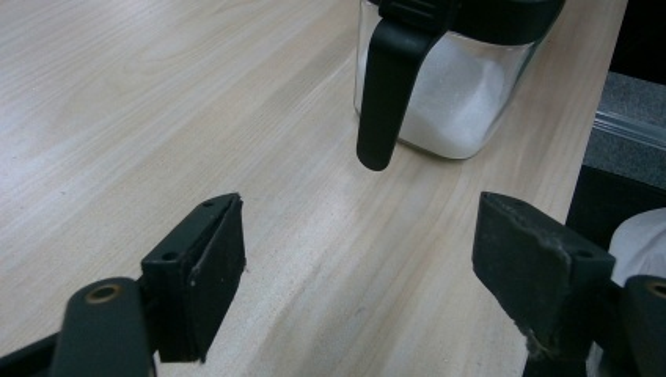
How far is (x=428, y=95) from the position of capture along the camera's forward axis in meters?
0.146

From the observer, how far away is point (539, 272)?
7.2 centimetres

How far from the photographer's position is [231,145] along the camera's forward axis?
0.180 m

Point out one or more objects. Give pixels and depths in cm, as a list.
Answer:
- black handle (385, 87): 11.5 cm

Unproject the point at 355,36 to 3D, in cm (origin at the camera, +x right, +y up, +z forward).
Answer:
(1.6, 10.6, 23.8)

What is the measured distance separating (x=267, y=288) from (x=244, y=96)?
0.118 metres

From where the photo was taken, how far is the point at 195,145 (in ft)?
0.589

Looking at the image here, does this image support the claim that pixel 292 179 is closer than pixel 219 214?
No

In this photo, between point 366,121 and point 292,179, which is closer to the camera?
point 366,121

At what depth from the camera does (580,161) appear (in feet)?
0.571

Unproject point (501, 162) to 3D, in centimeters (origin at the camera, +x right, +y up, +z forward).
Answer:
(8.6, 1.3, 17.4)

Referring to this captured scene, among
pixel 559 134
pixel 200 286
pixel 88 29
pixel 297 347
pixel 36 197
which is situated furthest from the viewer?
pixel 88 29

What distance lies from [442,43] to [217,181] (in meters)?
0.116

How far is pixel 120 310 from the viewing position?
0.191 feet

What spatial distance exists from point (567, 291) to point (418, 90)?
10.2 cm

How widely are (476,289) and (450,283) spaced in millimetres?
11

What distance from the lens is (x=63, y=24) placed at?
246 mm

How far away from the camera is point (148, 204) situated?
0.158 m
